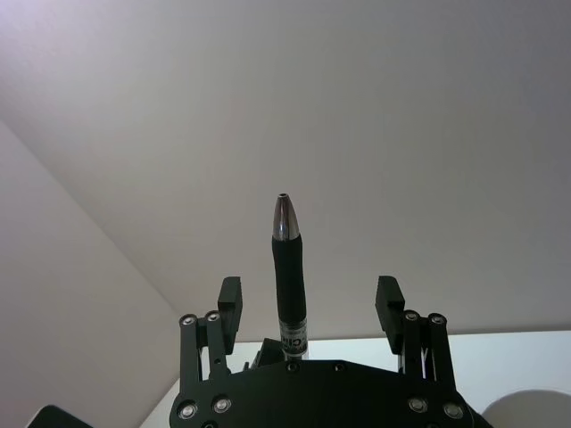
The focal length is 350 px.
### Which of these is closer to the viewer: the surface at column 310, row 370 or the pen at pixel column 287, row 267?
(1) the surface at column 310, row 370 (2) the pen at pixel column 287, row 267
1

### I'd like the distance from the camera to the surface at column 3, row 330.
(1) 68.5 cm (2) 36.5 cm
1

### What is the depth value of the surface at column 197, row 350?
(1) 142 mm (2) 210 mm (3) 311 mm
1

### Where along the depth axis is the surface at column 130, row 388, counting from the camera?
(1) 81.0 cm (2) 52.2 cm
1

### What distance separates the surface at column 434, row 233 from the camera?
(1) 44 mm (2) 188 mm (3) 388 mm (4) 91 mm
3

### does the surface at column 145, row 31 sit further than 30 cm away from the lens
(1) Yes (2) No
1

